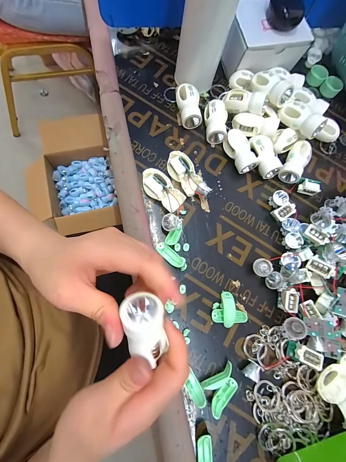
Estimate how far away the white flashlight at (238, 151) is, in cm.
30.9
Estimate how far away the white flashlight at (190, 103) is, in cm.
31.5
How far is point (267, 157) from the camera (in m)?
0.295
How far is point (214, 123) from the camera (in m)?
0.300
